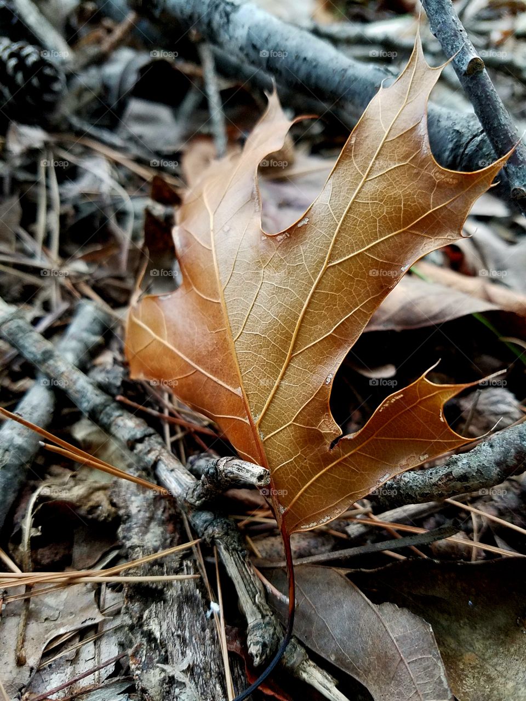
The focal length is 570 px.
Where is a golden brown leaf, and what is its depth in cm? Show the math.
Location: (309, 303)
Opposite edges: (278, 517), (418, 44)
Apparent span = √((418 - 278)² + (517 - 44)²) = 493 px
Actual span ≈ 11.9 cm
Distance = focal length × actual span / apparent span = 570 × 11.9 / 493 = 13.8 cm
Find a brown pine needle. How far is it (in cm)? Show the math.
Location: (103, 467)
Opposite edges: (40, 442), (167, 493)
Apparent span = √((167 - 40)² + (493 - 442)²) = 137 px
Actual span ≈ 3.8 cm
Distance = focal length × actual span / apparent span = 570 × 3.8 / 137 = 15.8 cm
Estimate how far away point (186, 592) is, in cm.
14.6
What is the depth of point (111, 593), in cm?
14.7
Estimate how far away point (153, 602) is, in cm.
14.2
